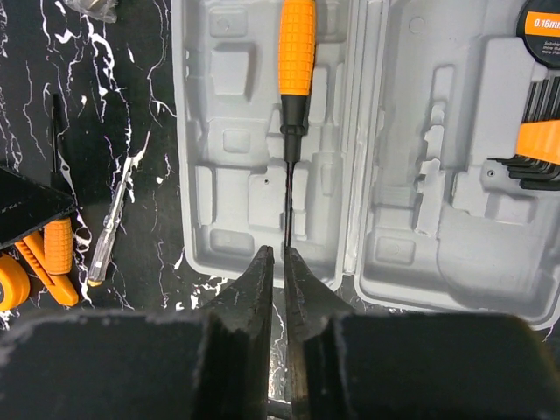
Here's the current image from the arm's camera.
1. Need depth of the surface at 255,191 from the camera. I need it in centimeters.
23.7 cm
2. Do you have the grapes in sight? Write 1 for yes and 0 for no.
0
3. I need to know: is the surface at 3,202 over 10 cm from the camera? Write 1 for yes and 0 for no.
1
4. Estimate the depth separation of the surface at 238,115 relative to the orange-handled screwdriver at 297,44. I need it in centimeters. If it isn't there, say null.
3.8 cm
